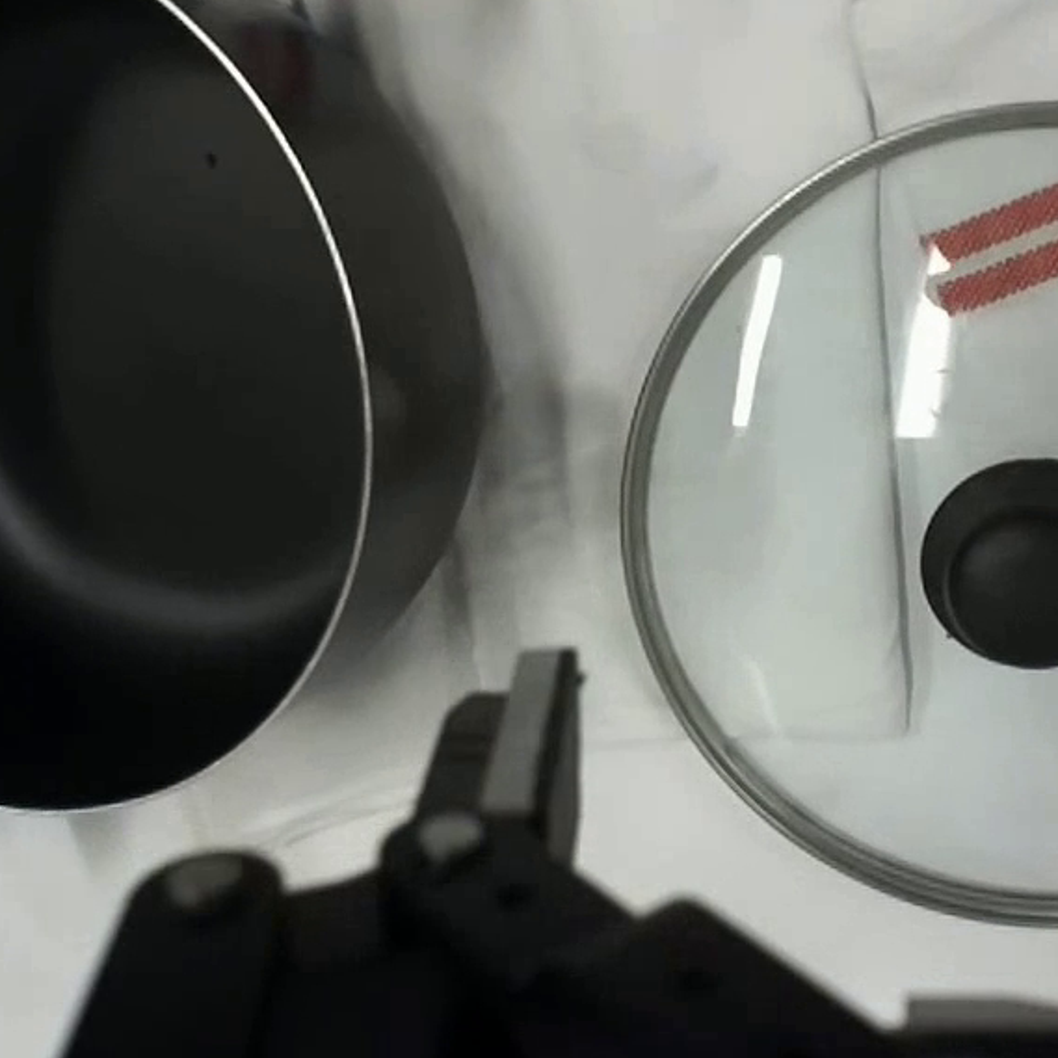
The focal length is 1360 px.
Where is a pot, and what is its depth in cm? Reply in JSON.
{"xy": [30, 292], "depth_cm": 46.5}
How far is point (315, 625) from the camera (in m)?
0.44
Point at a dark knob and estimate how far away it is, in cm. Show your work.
Pixel: (1031, 553)
Opposite edges: (1033, 460), (1033, 668)
Size in pixels = 668 − 460 = 208 px
Physical size ≈ 5.7 cm
Distance from the camera = focal length × physical size / size in pixels = 1360 × 5.7 / 208 = 37.3 cm
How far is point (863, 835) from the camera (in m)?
0.45
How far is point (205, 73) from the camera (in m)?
0.43
